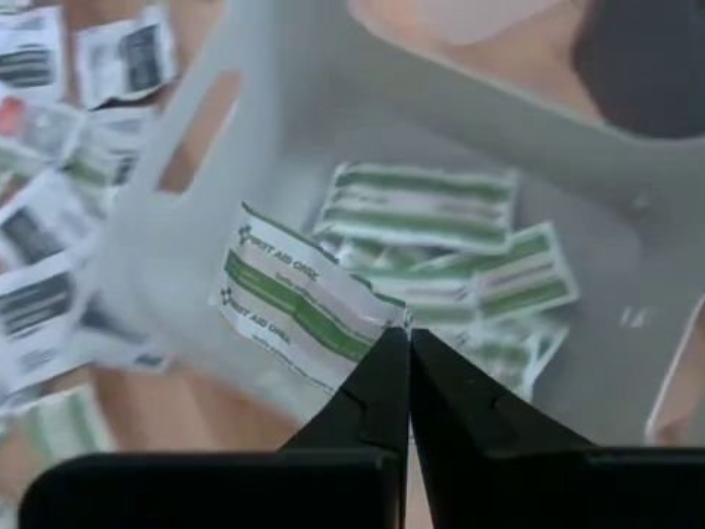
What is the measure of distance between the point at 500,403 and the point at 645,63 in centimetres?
23.0

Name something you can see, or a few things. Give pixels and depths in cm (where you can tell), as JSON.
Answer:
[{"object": "grey bin", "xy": [682, 221], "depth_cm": 17.9}, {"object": "green-and-white packet", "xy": [301, 296]}]

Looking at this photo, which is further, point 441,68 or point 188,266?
point 188,266

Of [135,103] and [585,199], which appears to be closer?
[585,199]

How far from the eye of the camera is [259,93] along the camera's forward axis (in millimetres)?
201

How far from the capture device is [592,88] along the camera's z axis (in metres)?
0.227

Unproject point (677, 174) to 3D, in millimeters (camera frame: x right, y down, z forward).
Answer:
(116, -32, 166)

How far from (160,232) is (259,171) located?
0.202ft

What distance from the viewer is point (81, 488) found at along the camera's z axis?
36 millimetres

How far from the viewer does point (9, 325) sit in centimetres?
23.7

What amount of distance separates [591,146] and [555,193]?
0.136ft

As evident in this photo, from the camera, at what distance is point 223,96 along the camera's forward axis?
247 millimetres

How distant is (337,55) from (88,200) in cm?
14.4

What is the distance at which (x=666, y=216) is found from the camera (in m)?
0.188

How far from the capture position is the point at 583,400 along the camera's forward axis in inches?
7.85

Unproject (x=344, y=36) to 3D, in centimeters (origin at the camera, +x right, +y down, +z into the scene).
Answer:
(-0.3, -9.1, 19.1)

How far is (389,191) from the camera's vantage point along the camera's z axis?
0.723 ft

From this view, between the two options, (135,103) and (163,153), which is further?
(135,103)
